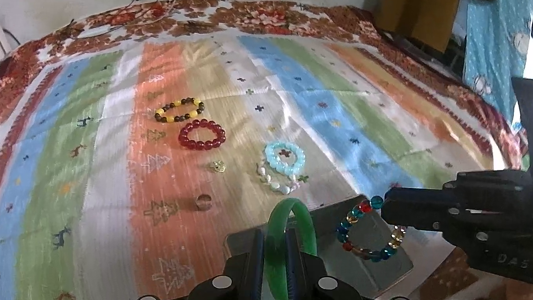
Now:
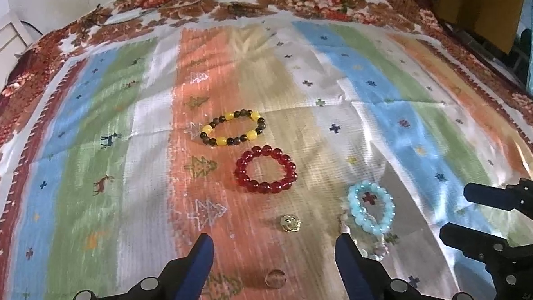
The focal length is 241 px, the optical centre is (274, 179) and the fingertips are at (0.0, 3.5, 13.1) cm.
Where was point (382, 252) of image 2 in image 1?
[293, 186]
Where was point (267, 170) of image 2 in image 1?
[203, 136]
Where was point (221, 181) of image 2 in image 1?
[168, 143]
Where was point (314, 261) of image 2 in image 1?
[234, 191]
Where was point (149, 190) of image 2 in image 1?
[113, 151]
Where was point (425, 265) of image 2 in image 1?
[335, 196]
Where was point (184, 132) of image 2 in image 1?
[143, 114]
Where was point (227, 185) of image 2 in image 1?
[172, 146]
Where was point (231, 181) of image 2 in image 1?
[175, 143]
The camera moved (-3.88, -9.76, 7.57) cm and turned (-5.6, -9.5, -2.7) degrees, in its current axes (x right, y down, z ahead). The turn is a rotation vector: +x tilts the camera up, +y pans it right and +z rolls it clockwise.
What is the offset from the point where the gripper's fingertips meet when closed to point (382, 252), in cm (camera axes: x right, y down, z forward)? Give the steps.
In image 1: (293, 186)
Lens distortion: too large to triangulate
Estimated depth ≈ 23.4 cm
Right of the camera ≈ 11.8 cm
Down from the camera ≈ 8.0 cm
From the fingertips = (right, down, depth) - fingertips = (11.8, 8.0, 23.4) - (0.0, 3.5, 13.1) = (11.8, 4.5, 10.3) cm
Between the fingers? no
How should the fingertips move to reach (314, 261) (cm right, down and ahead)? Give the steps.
In image 1: (234, 191)
Lens distortion: small
Corrected for the turn = (234, 191) rotated by (5.6, 9.5, 2.7) degrees = (274, 166)
Shift in y = 166 - 261 = -95 px
Pixels from centre = 166 - 179 = -13 px
Depth = (focal length * move down - pixels from centre * move ahead) / shift = (241 * (-9.76) - (-13) * 7.57) / (-95) = (-2352.16 - (-98.41)) / (-95) = -2253.75 / (-95) = 23.7 cm
Right of the camera ≈ 4.1 cm
Down from the camera ≈ 8.5 cm
From the fingertips = (right, down, depth) - fingertips = (4.1, 8.5, 23.7) - (0.0, 3.5, 13.1) = (4.1, 5.0, 10.6) cm
Between the fingers? no
